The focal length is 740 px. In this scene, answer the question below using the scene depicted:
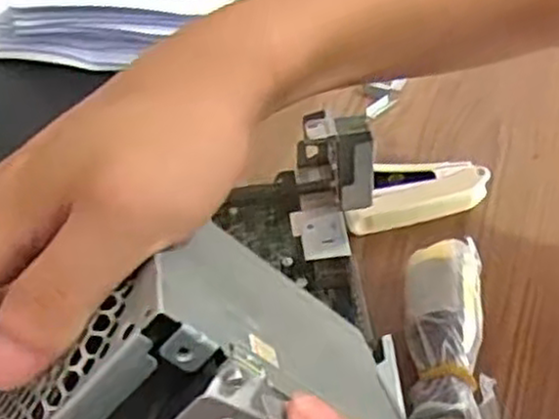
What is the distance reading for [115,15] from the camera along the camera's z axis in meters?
0.576

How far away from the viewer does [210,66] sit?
0.245 metres

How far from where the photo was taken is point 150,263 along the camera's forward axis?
0.695ft

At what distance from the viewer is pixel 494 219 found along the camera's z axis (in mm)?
456

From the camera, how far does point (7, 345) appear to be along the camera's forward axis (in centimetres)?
20.2

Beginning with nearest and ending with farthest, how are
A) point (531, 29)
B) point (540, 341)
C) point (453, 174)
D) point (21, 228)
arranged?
point (21, 228)
point (531, 29)
point (540, 341)
point (453, 174)

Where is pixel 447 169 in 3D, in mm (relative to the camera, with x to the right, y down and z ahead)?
(106, -25, 469)

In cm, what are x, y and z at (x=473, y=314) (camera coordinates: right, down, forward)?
(10.0, 5.4, 37.9)

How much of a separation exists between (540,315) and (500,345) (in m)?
0.034

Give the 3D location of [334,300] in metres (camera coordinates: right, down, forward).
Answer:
(0.031, 0.052, 0.419)

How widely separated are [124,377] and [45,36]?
0.463 m

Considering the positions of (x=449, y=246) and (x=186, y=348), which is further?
(x=449, y=246)

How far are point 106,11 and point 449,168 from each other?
0.955 feet

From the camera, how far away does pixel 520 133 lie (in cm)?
50.6

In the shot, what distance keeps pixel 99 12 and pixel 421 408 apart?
39.5 cm

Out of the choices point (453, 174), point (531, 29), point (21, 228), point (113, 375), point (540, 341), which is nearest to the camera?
point (113, 375)

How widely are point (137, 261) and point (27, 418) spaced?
52 mm

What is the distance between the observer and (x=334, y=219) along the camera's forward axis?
412 millimetres

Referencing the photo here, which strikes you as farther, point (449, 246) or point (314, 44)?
point (449, 246)

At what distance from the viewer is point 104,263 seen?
8.08 inches

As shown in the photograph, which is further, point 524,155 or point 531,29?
point 524,155

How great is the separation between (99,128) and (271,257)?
235mm

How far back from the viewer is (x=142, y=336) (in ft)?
0.619
